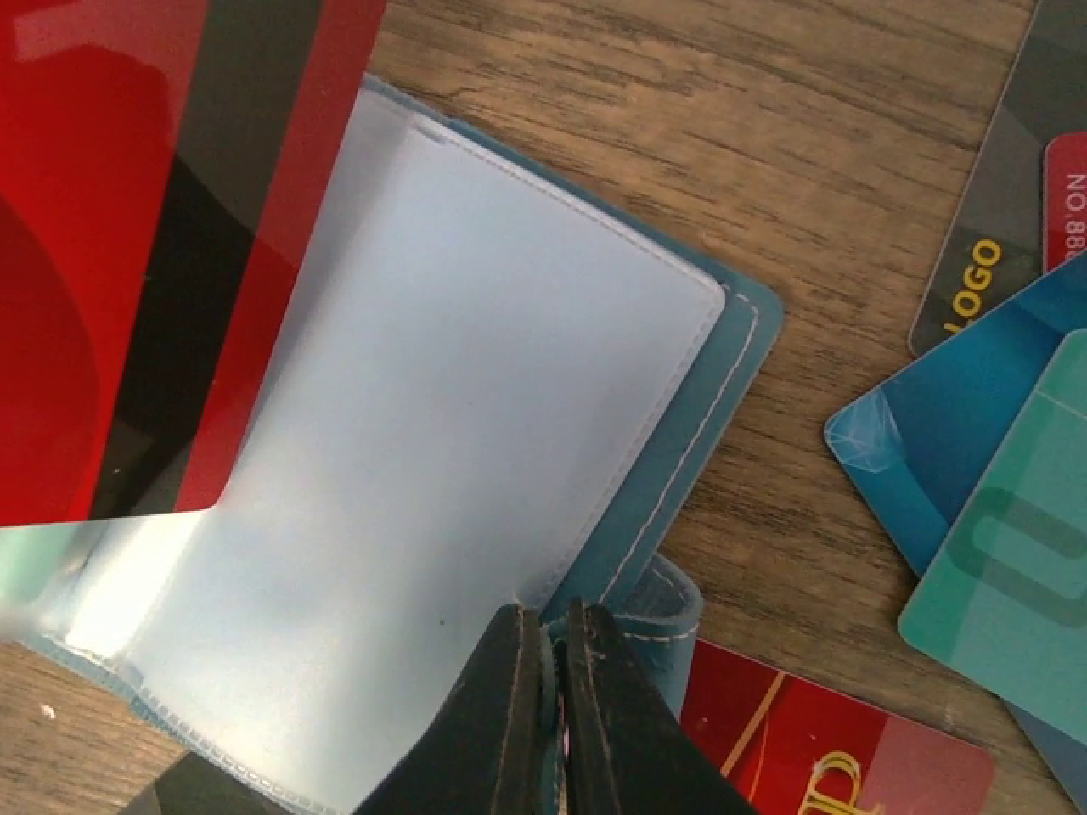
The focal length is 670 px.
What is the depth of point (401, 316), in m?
0.10
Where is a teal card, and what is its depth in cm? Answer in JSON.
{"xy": [997, 607], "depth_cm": 9.9}
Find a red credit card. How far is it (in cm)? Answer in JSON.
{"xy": [172, 131], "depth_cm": 6.7}
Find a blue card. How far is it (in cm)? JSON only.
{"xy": [914, 442], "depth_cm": 10.0}
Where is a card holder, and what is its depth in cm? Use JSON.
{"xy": [506, 381], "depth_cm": 9.5}
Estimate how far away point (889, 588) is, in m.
0.10
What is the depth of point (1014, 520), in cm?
9.8
